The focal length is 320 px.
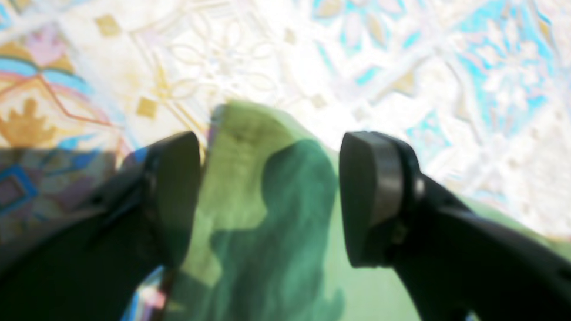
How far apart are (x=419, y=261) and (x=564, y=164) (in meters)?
0.238

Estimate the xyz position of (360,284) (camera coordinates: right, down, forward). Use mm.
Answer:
(34, 56, 143)

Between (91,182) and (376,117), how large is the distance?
13.5 centimetres

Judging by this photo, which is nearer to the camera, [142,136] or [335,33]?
[142,136]

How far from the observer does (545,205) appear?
0.228 m

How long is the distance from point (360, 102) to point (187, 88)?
3.44 inches

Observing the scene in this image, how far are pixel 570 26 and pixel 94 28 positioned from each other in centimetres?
32.6

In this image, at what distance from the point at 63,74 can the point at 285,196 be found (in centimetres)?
9.5

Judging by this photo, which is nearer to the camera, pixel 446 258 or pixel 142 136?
pixel 446 258

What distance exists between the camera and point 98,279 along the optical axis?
0.232 feet

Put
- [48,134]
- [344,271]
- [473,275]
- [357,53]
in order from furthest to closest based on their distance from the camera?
1. [357,53]
2. [344,271]
3. [48,134]
4. [473,275]

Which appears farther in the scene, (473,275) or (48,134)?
(48,134)

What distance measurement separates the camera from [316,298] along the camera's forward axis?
13.4 centimetres

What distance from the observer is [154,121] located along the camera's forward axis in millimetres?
127

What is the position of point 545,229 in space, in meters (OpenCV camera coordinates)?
(0.185, 0.050, 0.227)

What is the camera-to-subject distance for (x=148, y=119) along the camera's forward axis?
4.97 inches

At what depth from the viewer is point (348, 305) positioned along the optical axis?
140 mm

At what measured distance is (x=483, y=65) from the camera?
208 millimetres

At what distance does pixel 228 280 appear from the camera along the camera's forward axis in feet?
0.394

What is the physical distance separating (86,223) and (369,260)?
0.072m

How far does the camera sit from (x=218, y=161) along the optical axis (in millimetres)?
123

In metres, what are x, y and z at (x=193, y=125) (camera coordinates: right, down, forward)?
(-0.038, -0.014, 0.133)

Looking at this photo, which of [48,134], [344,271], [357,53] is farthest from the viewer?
[357,53]
